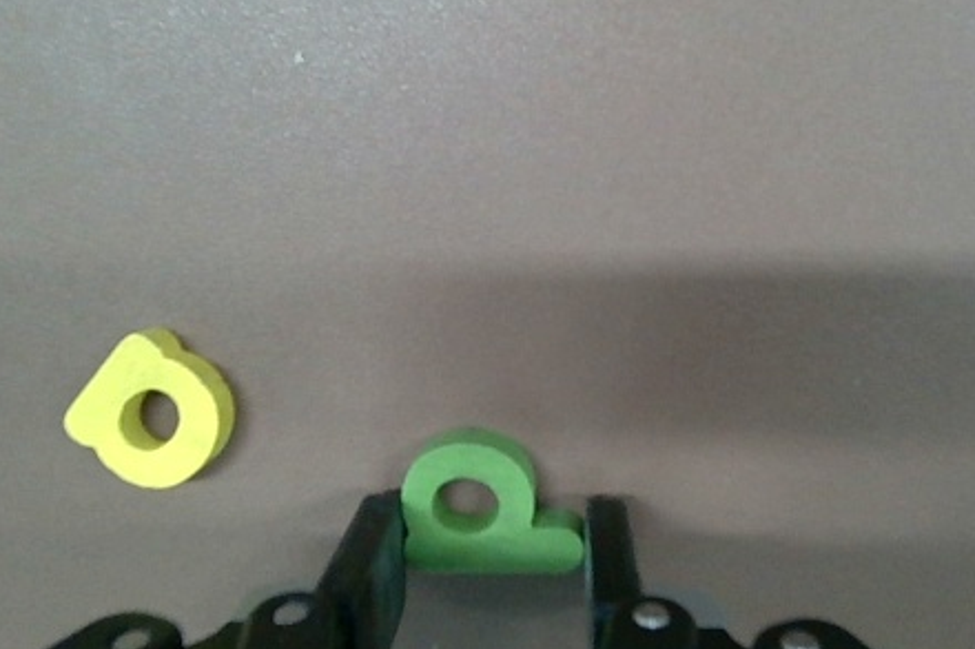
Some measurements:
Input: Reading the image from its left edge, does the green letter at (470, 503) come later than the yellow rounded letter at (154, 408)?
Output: yes
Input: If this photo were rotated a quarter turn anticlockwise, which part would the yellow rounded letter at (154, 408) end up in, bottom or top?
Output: bottom
